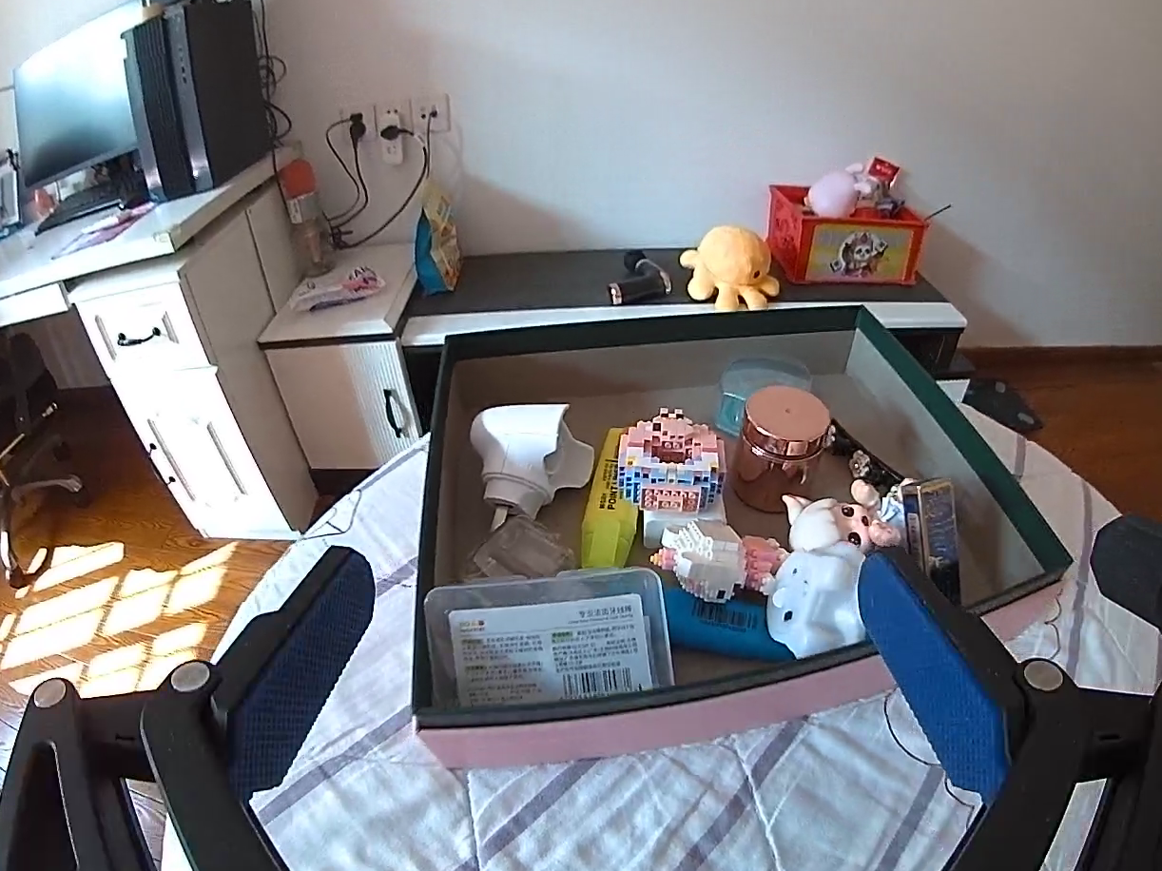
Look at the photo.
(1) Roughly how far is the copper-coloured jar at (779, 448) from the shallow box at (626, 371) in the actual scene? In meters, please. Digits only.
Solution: 0.129
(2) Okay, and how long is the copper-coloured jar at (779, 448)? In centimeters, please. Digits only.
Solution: 6.6
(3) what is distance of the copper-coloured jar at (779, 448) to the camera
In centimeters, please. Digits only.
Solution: 27.6
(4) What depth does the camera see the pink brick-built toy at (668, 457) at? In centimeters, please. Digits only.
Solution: 28.4
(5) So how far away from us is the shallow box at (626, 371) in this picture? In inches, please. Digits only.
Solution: 14.8
